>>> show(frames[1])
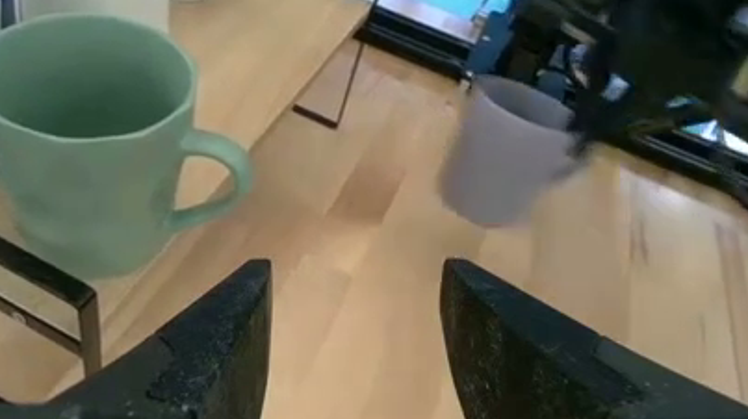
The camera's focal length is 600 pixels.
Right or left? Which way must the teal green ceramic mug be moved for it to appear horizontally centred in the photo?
Right
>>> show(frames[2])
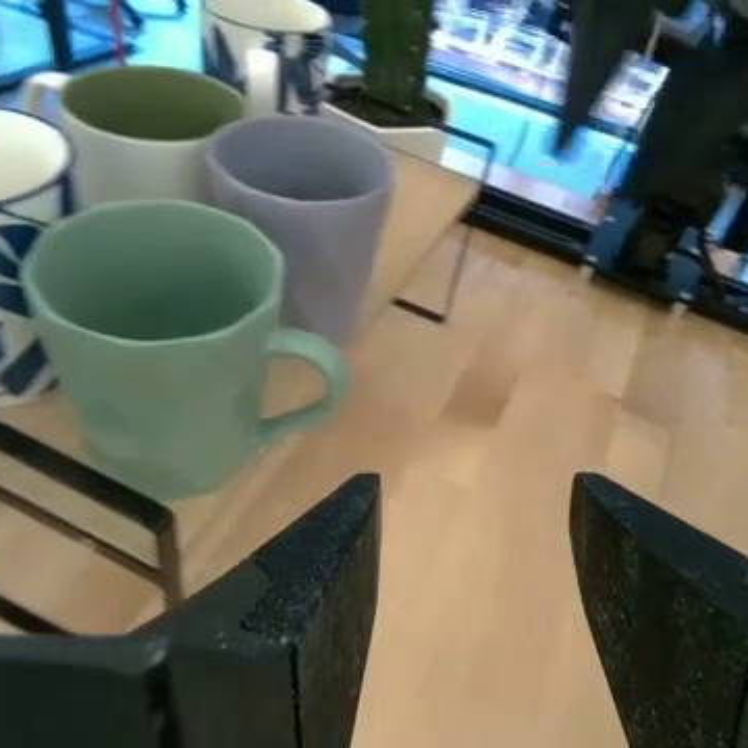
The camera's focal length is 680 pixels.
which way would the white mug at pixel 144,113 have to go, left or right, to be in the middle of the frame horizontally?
Right
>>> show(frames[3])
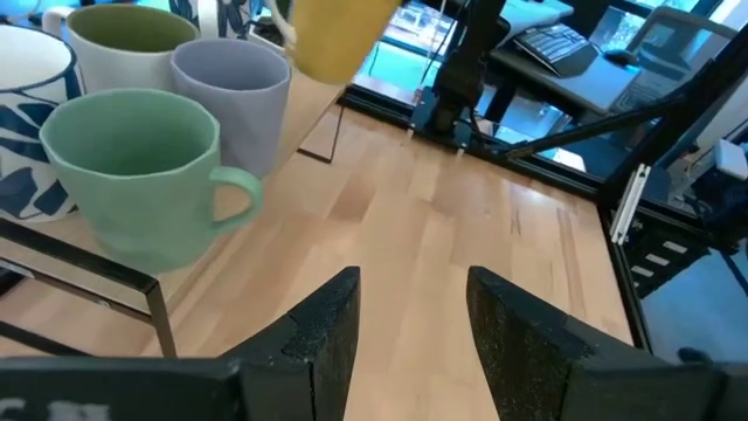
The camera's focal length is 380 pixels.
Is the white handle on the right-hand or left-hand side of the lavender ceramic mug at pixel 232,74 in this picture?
Left
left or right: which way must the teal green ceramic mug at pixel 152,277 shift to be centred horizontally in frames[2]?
Right
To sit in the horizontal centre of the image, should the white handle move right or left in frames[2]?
Right
